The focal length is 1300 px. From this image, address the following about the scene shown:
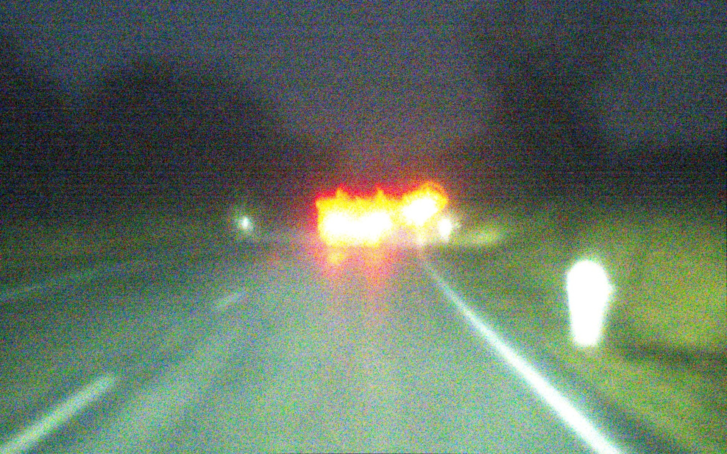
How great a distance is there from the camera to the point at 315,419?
9180 millimetres

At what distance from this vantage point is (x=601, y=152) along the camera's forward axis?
58.1 metres

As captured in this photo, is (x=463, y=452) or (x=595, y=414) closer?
(x=463, y=452)

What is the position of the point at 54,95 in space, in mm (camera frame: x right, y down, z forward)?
(-12685, -5221, 53664)

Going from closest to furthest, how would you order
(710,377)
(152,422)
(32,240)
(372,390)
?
(152,422) → (372,390) → (710,377) → (32,240)

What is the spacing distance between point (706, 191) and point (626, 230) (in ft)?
14.1

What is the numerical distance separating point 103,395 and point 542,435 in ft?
11.7

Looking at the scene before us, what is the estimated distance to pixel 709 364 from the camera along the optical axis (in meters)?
13.8

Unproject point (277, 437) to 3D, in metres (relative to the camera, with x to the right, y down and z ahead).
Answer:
(-0.56, 1.43, 8.67)

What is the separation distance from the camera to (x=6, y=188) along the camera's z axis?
40.5 metres

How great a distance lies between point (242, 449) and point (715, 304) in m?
11.8

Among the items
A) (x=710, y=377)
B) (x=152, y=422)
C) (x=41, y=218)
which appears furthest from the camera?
(x=41, y=218)

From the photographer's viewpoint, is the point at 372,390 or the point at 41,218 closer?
the point at 372,390

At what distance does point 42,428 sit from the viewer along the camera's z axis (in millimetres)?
8689

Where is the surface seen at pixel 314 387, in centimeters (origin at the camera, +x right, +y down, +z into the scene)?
(-39, 138, 1094)

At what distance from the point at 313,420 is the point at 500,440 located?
1.39 metres

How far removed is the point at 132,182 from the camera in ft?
182

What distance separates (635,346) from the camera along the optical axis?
1437 cm

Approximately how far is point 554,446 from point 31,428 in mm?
3436

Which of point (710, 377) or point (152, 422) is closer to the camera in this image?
point (152, 422)

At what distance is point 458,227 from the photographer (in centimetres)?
6275

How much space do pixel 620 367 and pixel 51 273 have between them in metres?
17.0

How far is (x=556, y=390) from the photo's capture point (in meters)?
10.8
